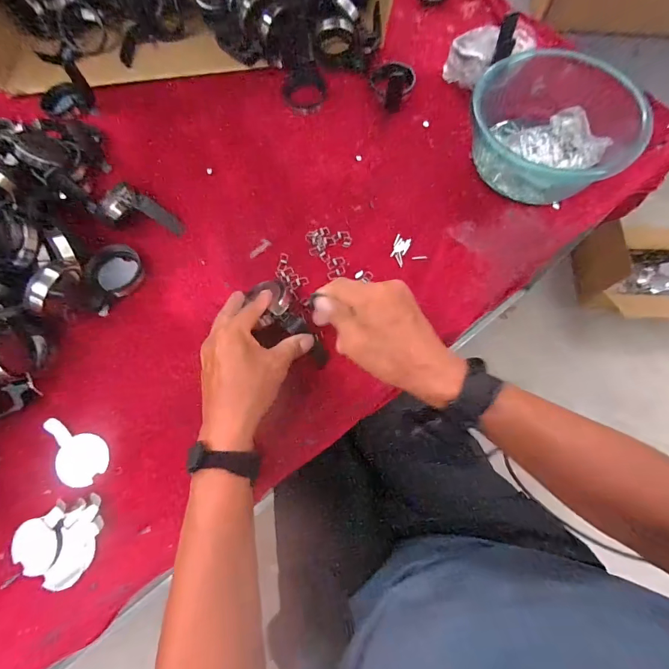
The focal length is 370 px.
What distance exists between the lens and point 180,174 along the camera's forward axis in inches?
21.89

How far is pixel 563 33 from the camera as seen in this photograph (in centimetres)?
57.8

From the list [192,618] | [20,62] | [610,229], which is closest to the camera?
[192,618]

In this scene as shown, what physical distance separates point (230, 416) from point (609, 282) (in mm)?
1037

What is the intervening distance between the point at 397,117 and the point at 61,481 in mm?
661

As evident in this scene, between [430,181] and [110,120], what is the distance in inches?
19.35

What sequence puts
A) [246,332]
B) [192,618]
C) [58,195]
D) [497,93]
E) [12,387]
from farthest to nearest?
[497,93], [58,195], [12,387], [246,332], [192,618]

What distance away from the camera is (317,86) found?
23.12 inches

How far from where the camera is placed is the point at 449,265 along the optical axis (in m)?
0.494

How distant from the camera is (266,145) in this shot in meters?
0.567

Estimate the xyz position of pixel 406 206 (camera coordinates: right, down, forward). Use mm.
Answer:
(100, -181, 520)

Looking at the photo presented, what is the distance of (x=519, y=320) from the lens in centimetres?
108.1

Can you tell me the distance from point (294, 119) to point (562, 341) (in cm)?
92.0

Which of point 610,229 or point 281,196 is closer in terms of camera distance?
point 281,196

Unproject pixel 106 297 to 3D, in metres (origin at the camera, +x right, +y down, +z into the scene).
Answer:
(-0.291, -0.048, 0.471)

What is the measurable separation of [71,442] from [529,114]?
0.736 m

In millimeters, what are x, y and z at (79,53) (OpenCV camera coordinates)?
(-428, -472, 606)

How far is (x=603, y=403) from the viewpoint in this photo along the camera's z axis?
105.6 cm

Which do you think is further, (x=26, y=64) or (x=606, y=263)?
(x=606, y=263)

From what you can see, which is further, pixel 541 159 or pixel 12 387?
pixel 541 159

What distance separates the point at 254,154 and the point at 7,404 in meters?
0.458

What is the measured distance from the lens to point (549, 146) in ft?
1.638

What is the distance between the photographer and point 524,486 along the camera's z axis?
0.378m
